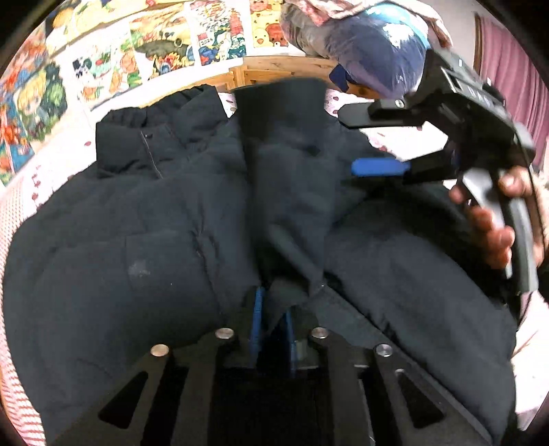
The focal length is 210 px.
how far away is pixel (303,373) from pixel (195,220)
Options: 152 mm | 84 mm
152 mm
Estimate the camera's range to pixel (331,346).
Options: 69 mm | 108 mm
69 mm
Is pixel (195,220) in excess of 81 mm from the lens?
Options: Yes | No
Yes
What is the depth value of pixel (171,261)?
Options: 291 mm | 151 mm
151 mm
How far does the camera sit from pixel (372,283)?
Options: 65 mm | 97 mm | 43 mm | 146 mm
146 mm
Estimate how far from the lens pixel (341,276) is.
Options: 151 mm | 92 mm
151 mm
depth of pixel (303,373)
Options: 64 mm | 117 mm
64 mm
